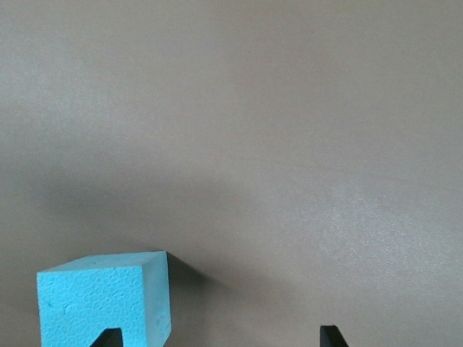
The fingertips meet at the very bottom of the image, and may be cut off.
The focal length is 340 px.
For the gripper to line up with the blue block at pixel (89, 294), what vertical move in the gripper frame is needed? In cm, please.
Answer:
1.1 up
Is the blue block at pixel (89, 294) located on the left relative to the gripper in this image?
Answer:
yes
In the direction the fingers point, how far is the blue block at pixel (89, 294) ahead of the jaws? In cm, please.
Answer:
2.1
